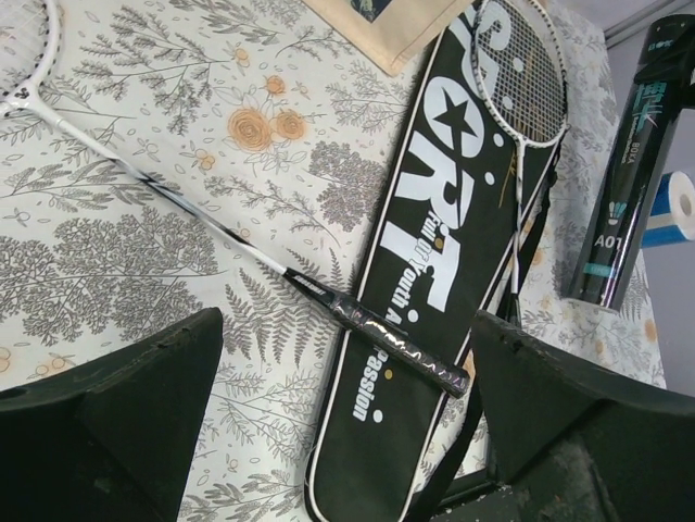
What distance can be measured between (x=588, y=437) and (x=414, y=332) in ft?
1.118

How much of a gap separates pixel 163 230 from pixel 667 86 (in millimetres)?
603

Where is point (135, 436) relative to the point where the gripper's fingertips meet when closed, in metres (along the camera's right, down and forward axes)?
(-0.044, 0.017, -0.060)

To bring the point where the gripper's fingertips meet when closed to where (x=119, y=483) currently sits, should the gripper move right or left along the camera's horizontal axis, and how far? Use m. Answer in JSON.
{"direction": "left", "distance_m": 0.044}

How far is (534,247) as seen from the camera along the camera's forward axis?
544 mm

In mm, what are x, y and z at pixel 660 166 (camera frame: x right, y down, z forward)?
(389, -122, 522)

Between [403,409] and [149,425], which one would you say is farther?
[403,409]

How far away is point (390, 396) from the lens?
0.387 metres

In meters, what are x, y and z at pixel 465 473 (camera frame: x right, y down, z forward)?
(0.122, 0.218, 0.439)

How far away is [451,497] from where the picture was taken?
425mm

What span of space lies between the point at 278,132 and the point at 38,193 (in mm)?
192

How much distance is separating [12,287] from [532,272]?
0.543 m

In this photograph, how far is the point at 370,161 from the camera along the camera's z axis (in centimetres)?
43.8

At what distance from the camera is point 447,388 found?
0.400m

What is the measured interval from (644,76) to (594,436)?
628 mm

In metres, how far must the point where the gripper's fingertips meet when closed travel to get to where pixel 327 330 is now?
0.232

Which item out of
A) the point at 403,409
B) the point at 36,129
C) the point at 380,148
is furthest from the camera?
the point at 380,148

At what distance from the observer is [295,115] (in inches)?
15.63

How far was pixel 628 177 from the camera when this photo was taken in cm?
52.5

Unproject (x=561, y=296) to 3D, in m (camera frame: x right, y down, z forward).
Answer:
(0.298, 0.044, 0.589)

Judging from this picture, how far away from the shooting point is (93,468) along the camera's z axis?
0.247ft

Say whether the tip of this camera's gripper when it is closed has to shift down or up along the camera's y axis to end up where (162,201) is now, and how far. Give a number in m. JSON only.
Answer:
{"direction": "up", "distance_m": 0.067}

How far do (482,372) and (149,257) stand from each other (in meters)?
0.259

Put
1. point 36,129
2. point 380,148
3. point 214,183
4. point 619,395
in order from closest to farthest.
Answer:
point 619,395 → point 36,129 → point 214,183 → point 380,148

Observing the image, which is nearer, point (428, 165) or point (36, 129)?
point (36, 129)

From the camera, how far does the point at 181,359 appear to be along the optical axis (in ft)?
0.372
